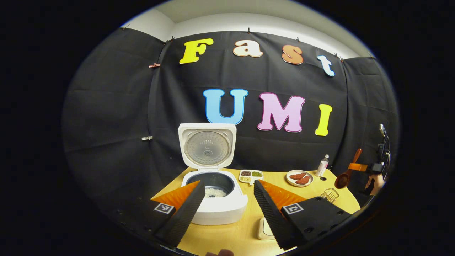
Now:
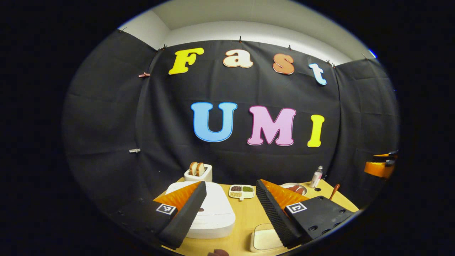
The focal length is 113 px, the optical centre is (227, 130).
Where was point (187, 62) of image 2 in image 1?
[197, 52]
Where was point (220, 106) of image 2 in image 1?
[232, 92]
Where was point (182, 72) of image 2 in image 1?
[192, 61]
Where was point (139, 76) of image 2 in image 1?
[150, 67]
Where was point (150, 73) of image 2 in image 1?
[160, 64]
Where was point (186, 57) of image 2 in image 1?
[196, 47]
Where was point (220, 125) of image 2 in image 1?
[231, 110]
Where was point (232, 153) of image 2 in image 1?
[243, 138]
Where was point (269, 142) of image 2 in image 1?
[278, 128]
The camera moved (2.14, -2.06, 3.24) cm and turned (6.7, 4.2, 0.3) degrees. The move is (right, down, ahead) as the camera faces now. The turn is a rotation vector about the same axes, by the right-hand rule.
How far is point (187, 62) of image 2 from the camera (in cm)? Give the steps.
Same point in image 1: (197, 52)
Lens distortion: too large to triangulate
Depth by eye: about 74.3 cm
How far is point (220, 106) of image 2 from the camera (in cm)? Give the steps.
Same point in image 1: (232, 92)
Lens distortion: too large to triangulate
Depth by eye: about 75.1 cm
